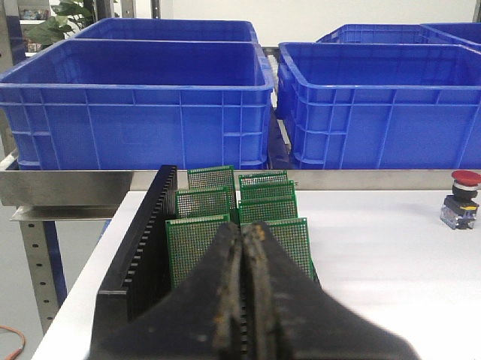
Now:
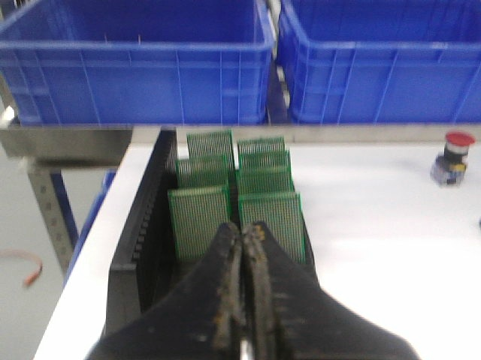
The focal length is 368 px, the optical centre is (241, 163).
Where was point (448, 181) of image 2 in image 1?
[459, 225]
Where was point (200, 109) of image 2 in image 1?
[201, 152]
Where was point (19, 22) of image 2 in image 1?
[29, 69]
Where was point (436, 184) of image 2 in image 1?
[447, 228]
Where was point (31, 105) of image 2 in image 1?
[32, 148]
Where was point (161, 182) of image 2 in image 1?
[159, 211]
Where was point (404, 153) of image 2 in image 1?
[411, 197]
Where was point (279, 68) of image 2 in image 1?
[279, 121]
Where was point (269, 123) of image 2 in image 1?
[271, 168]
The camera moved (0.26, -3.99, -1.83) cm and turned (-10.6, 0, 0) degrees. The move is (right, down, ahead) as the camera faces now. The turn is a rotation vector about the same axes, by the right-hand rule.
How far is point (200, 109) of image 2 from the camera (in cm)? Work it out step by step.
Same point in image 1: (201, 152)
Lens distortion: small
Without the rotation = (201, 152) rotated by (10.6, 0, 0) degrees = (200, 83)
Shift in y = 83 - 109 = -26 px
Pixels from centre = 83 - 163 = -80 px
Depth = (focal length * move down - pixels from centre * move ahead) / shift = (368 * (-3.99) - (-80) * (-1.83)) / (-26) = (-1468.32 - 146.4) / (-26) = -1614.72 / (-26) = 62.1 cm
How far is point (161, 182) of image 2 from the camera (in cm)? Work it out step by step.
Same point in image 1: (159, 211)
Lens distortion: small
Without the rotation = (159, 211) rotated by (10.6, 0, 0) degrees = (160, 143)
Shift in y = 143 - 182 = -39 px
Pixels from centre = 143 - 163 = -20 px
Depth = (focal length * move down - pixels from centre * move ahead) / shift = (368 * (-3.99) - (-20) * (-1.83)) / (-39) = (-1468.32 - 36.6) / (-39) = -1504.92 / (-39) = 38.6 cm
